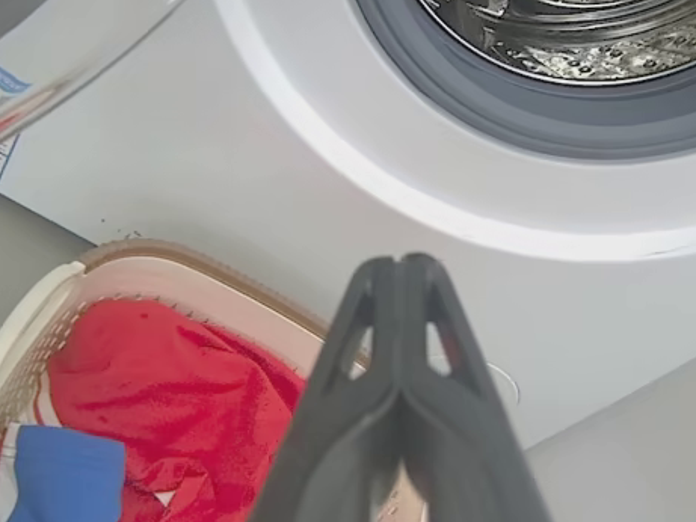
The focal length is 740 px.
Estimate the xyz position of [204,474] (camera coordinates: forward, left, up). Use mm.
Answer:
(497, 92, -137)

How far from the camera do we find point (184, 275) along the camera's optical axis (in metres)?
0.528

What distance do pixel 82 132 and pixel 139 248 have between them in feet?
0.364

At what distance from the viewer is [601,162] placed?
0.500 meters

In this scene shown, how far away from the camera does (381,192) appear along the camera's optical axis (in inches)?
21.09

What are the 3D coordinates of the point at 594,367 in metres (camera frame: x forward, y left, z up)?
(0.622, -0.209, -0.092)

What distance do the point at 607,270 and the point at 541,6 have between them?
0.368 m

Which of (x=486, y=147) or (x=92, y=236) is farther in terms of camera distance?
(x=92, y=236)

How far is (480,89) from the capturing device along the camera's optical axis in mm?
485

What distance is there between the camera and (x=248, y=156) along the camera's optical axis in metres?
0.534

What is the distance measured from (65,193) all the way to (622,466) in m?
0.704

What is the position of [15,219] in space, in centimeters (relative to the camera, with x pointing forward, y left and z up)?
(64.3, 27.3, 3.5)

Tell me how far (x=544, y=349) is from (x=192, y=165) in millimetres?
319

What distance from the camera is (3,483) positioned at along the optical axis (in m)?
0.438

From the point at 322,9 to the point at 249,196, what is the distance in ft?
0.516

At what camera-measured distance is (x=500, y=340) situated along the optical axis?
61.8cm

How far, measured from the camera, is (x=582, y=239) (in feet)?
1.772

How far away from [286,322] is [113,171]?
172 millimetres

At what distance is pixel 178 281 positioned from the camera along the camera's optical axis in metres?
0.531
